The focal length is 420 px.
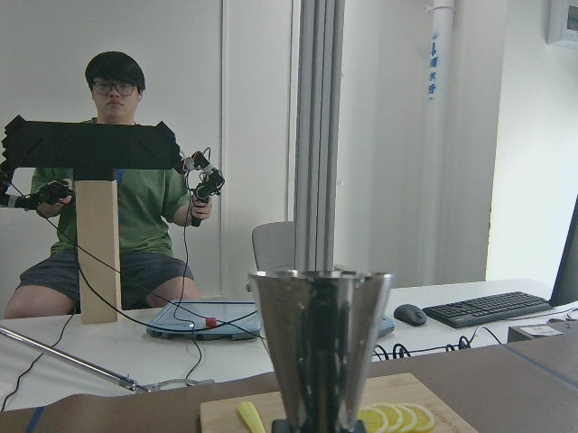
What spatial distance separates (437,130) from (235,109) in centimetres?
124.1

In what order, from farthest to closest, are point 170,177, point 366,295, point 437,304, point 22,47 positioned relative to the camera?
1. point 22,47
2. point 170,177
3. point 437,304
4. point 366,295

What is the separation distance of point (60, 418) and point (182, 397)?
16.1 centimetres

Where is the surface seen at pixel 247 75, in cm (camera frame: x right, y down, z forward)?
(-25.2, -85.5, 249.8)

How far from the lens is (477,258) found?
2.422m

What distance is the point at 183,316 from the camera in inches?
45.01

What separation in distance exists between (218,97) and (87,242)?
1521 millimetres

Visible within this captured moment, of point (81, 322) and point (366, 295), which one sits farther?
point (81, 322)

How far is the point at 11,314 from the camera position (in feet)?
4.128

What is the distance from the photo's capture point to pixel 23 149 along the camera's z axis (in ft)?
3.537

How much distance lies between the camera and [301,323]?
0.112 metres

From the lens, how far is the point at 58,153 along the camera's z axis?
43.19 inches

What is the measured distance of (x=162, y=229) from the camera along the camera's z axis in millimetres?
1714

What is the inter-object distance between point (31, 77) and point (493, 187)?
2521mm

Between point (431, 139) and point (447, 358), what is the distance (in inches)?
82.04

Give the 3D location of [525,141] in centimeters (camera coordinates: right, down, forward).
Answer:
(131.7, -43.5, 234.3)

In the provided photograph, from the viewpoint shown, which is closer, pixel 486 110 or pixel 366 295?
pixel 366 295

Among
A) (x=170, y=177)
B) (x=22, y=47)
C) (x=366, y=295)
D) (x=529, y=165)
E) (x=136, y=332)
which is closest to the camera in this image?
(x=366, y=295)

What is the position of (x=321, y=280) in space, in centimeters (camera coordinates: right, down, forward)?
(0.8, 1.6, 11.2)

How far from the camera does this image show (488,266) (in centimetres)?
237.0

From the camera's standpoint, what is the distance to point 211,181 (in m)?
1.258

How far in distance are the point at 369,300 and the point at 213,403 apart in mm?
528

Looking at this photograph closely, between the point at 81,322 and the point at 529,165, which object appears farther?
the point at 529,165
